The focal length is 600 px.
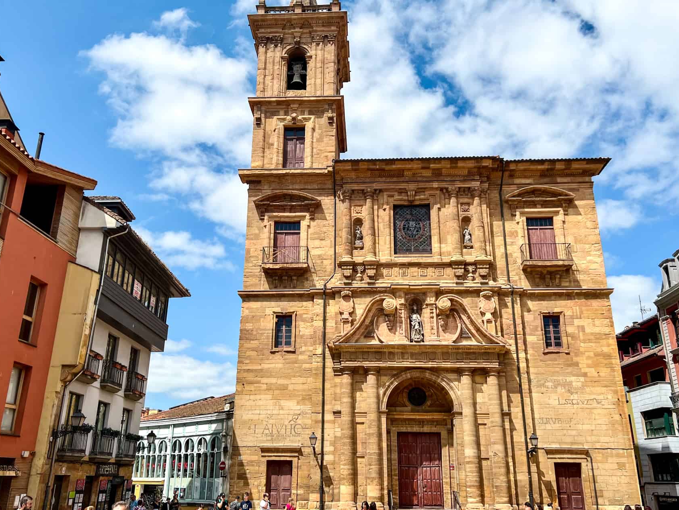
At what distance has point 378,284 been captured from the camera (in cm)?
2790

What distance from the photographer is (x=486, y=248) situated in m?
28.4

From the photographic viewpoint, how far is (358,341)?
1057 inches

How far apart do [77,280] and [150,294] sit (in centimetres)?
705

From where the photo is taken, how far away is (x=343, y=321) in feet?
89.6

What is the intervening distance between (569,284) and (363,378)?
1065 centimetres

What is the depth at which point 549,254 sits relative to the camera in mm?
28670

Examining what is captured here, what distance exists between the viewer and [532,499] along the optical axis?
80.7 ft

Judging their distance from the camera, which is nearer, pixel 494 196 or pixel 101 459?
pixel 101 459

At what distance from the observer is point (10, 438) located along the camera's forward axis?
1892cm

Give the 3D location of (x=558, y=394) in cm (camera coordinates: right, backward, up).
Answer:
(958, -2629, -609)

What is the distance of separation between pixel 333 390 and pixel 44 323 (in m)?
12.0

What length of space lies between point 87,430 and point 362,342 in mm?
11624

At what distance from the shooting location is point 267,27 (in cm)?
3352

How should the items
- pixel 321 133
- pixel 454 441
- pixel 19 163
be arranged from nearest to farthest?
pixel 19 163
pixel 454 441
pixel 321 133

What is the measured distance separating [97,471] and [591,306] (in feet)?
73.9

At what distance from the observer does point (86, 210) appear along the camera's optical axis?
23.8 metres

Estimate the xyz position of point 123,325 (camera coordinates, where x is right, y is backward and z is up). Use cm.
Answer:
(-914, -2538, -298)

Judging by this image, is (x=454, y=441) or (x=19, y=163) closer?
(x=19, y=163)

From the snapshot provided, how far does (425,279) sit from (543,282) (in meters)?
5.56

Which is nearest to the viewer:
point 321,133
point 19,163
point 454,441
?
point 19,163

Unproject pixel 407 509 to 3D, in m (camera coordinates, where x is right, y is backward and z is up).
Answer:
(2.86, -25.07, -10.62)
